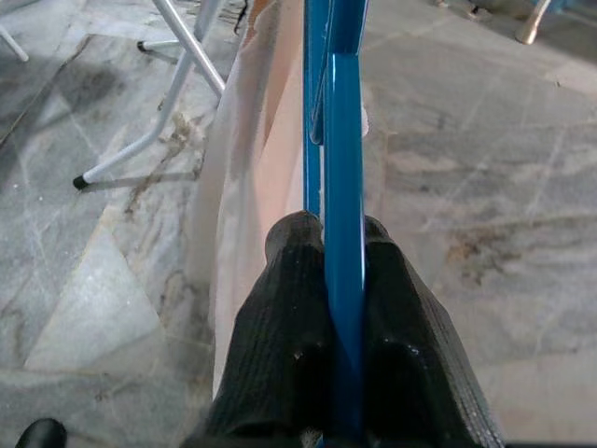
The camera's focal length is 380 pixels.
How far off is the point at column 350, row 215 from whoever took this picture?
~6.4 cm
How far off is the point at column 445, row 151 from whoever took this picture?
~101.7 cm
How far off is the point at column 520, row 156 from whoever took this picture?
~104.2 cm
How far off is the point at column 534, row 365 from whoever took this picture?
~76.0 cm
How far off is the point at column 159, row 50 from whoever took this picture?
~109.8 cm
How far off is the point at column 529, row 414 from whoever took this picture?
~71.0 cm
